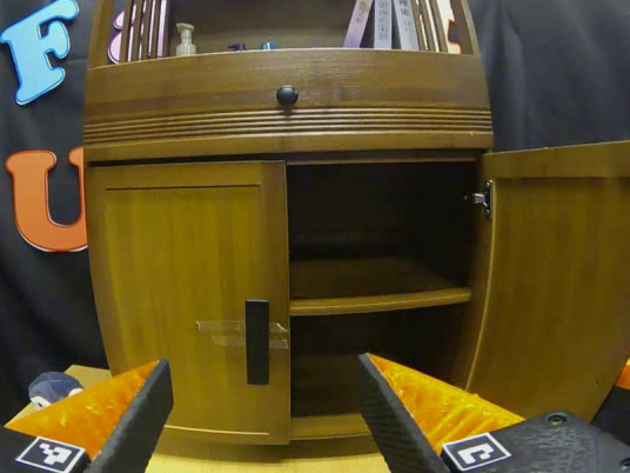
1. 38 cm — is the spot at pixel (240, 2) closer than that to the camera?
No.
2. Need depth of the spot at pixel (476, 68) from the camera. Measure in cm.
41.9 cm.
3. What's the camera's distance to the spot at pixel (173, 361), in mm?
500 mm.
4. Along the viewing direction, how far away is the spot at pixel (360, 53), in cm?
42.1 cm.
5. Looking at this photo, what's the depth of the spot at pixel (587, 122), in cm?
81.8 cm.
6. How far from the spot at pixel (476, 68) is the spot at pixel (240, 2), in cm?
62.3 cm.
